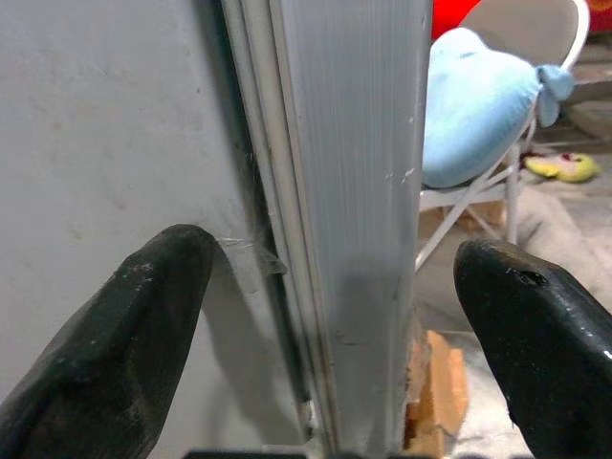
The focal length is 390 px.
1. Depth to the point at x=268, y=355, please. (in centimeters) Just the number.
13.1
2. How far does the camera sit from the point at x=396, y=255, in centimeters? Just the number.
11.6
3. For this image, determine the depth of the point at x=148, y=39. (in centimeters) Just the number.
7.6
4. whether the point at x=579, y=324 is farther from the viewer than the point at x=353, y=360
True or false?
False
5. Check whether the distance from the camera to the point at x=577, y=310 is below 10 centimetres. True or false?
True
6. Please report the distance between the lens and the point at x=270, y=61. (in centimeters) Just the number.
7.6
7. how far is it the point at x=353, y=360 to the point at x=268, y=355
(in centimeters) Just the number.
4.0
